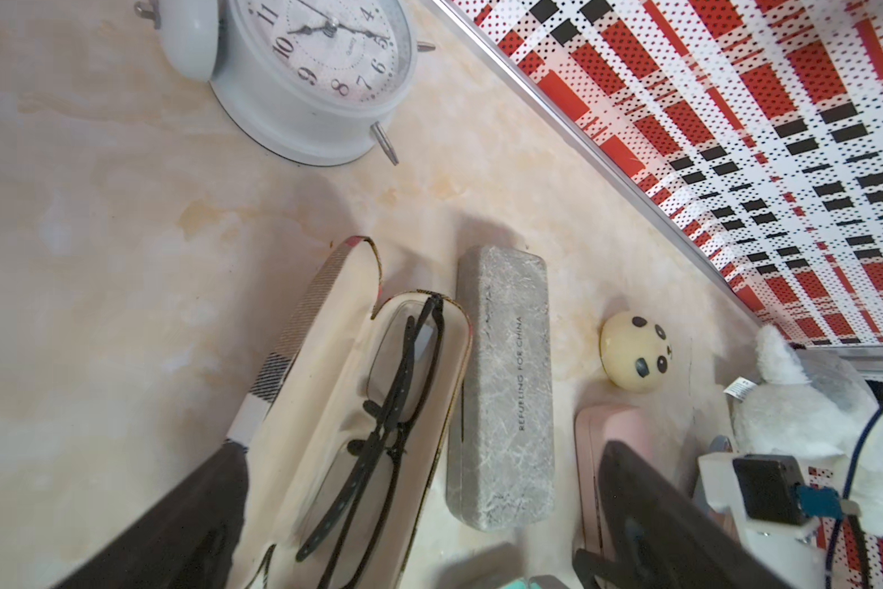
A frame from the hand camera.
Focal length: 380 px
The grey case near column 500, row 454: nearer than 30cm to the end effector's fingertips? yes
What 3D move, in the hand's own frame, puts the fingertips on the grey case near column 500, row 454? 4.8cm to the right, 11.8cm down, 8.8cm forward
